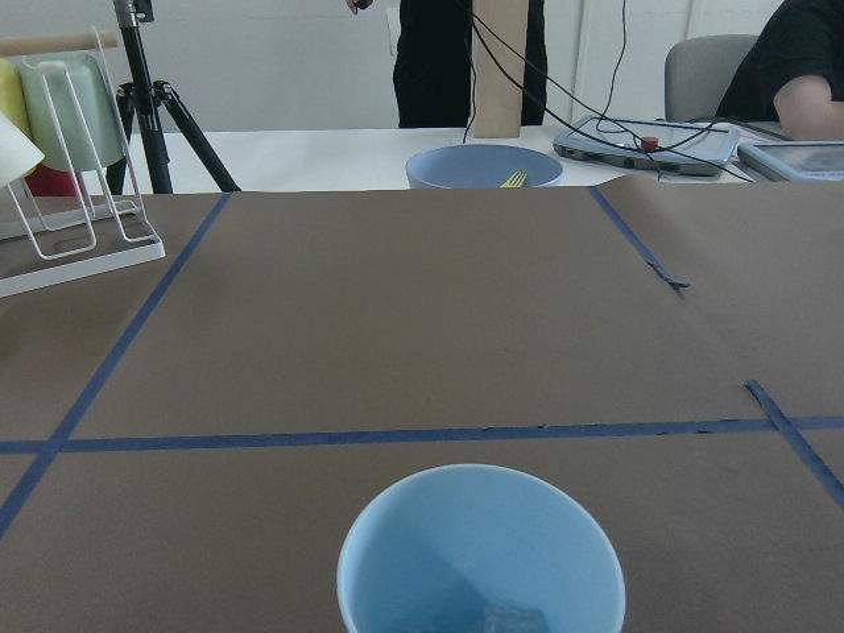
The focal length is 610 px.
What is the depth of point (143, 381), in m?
0.380
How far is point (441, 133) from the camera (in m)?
1.251
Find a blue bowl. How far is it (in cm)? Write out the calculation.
Pixel: (458, 165)
Edges: (406, 166), (562, 166)
Span in the image = 562 - 406 = 156 px
Physical span ≈ 19.5 cm
Depth = focal length * physical span / span in the image = 610 * 19.5 / 156 = 76.2 cm
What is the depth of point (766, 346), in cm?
40.7
